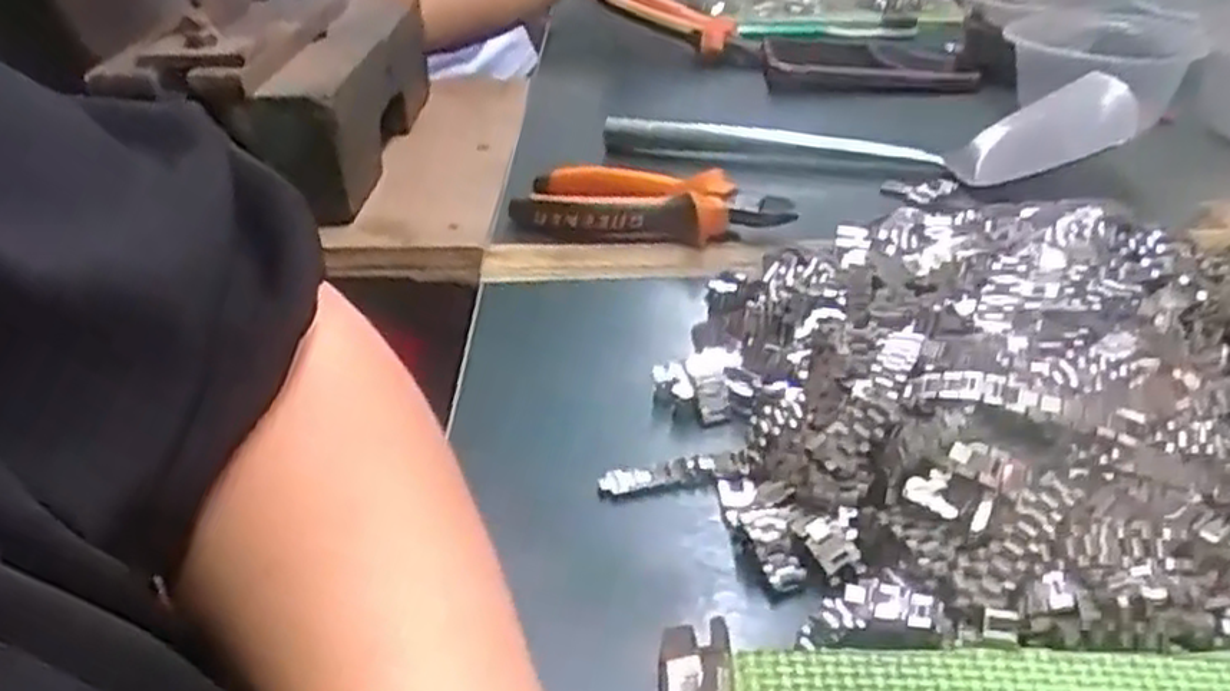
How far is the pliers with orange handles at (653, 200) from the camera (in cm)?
54.0
